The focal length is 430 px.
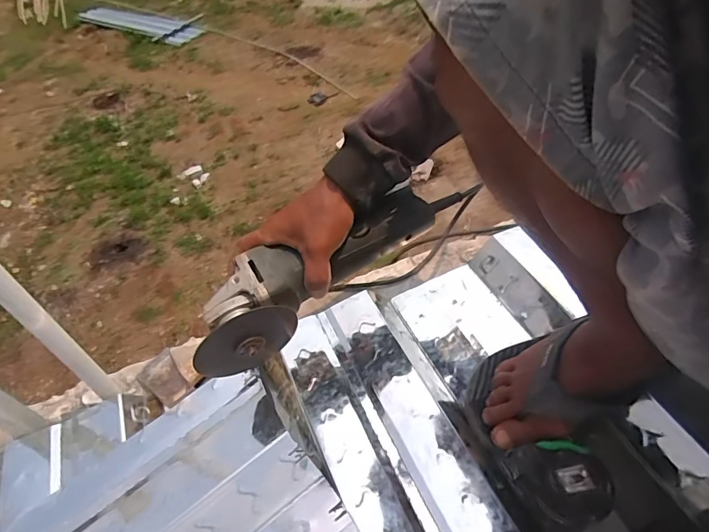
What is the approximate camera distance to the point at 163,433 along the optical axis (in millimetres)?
427

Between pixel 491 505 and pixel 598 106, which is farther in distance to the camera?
pixel 491 505

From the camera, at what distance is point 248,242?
16.97 inches

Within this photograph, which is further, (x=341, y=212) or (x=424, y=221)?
(x=424, y=221)

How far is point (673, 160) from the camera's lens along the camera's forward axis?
0.198m

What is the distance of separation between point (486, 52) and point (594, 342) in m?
0.376

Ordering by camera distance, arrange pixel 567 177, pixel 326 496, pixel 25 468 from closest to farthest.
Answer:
pixel 567 177
pixel 326 496
pixel 25 468

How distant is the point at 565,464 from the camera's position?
1.426ft

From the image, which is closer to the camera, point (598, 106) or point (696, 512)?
point (598, 106)

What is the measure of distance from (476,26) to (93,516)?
1.622ft

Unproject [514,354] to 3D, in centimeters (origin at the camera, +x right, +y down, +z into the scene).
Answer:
(19.4, 10.8, 53.6)

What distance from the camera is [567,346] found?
1.566 ft

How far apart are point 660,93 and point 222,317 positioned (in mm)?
346

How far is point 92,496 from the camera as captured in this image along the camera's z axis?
400 millimetres

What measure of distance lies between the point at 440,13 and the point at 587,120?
8.5cm

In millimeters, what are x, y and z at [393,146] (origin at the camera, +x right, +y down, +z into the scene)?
(35, -110, 398)

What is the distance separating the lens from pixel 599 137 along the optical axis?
210 millimetres

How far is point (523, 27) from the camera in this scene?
0.633 ft

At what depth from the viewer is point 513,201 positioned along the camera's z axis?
0.312m

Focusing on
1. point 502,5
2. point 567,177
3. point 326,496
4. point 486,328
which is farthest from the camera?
point 486,328

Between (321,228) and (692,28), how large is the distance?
0.282 m

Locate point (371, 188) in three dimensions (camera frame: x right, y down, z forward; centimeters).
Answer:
(1.5, -7.3, 40.8)

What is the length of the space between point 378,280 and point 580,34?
47.2cm
